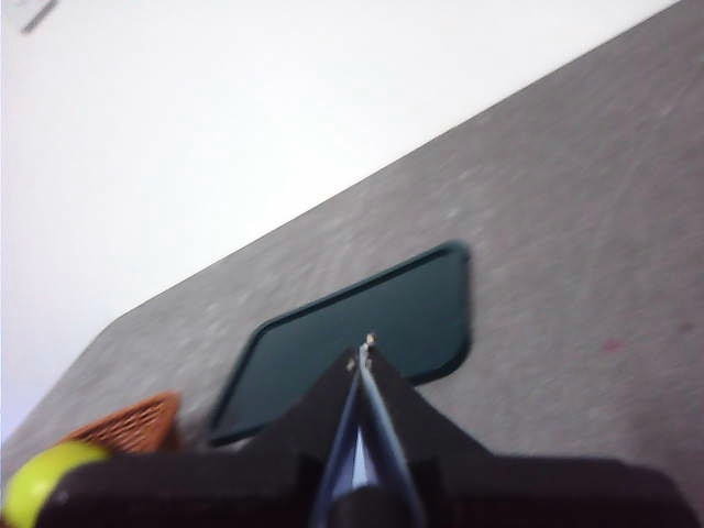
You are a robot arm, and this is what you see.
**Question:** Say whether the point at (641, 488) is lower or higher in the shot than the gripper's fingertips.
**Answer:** Lower

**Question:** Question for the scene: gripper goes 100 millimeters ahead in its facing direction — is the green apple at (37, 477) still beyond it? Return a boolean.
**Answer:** True

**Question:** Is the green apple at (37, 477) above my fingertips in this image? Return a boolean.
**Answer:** False

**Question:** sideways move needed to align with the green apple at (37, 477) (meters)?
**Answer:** left by 0.268

